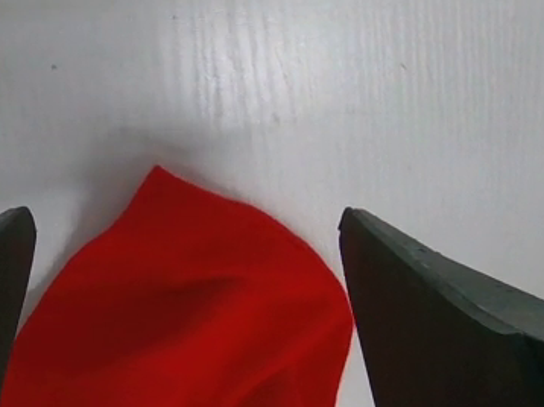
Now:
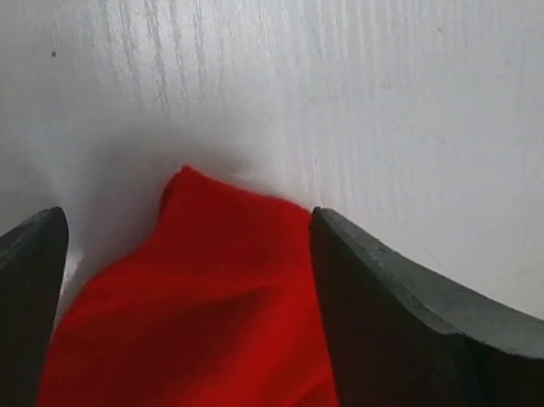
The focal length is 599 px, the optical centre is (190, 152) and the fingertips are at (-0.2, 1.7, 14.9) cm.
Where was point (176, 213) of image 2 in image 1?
[146, 205]
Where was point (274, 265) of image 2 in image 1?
[237, 257]
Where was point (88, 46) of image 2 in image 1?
[82, 63]
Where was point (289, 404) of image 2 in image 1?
[245, 388]
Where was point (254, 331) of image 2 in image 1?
[213, 315]
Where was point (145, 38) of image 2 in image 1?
[130, 59]
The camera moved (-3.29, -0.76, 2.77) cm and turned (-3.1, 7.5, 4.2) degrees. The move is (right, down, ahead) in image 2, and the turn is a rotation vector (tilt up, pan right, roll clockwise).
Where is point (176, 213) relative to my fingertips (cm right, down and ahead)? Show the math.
Match in image 1: (146, 205)
Lens distortion: small
Corrected for the turn = (146, 205) rotated by (3.1, -7.5, -4.2) degrees = (69, 179)
Disparity in x = 69 − 176 = -107 px
Pixels from centre = 69 − 190 = -121 px
Depth = (focal length × move right − pixels from centre × move ahead) / disparity = (599 × (-3.29) − (-121) × 2.77) / (-107) = (-1970.71 − (-335.17)) / (-107) = -1635.54 / (-107) = 15.3 cm
Right of the camera = (x − centre x) × depth / focal length = (176 − 190) × 15.3 / 599 = -0.4 cm
Down from the camera = (y − centre y) × depth / focal length = (213 − 152) × 15.3 / 599 = 1.6 cm
Offset = (right, down, depth) − fingertips = (-0.4, 1.6, 15.3) − (-0.2, 1.7, 14.9) = (-0.2, -0.1, 0.4) cm
If I closed now, would that point be between the fingertips? yes
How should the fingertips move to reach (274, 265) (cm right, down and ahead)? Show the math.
Match in image 1: (237, 257)
Lens distortion: small
Corrected for the turn = (237, 257) rotated by (3.1, -7.5, -4.2) degrees = (165, 223)
Disparity in x = 165 − 274 = -109 px
Pixels from centre = 165 − 190 = -25 px
Depth = (focal length × move right − pixels from centre × move ahead) / disparity = (599 × (-3.29) − (-25) × 2.77) / (-109) = (-1970.71 − (-69.25)) / (-109) = -1901.46 / (-109) = 17.4 cm
Right of the camera = (x − centre x) × depth / focal length = (274 − 190) × 17.4 / 599 = 2.4 cm
Down from the camera = (y − centre y) × depth / focal length = (265 − 152) × 17.4 / 599 = 3.3 cm
Offset = (right, down, depth) − fingertips = (2.4, 3.3, 17.4) − (-0.2, 1.7, 14.9) = (2.6, 1.6, 2.5) cm
If I closed now, would that point be between the fingertips? no
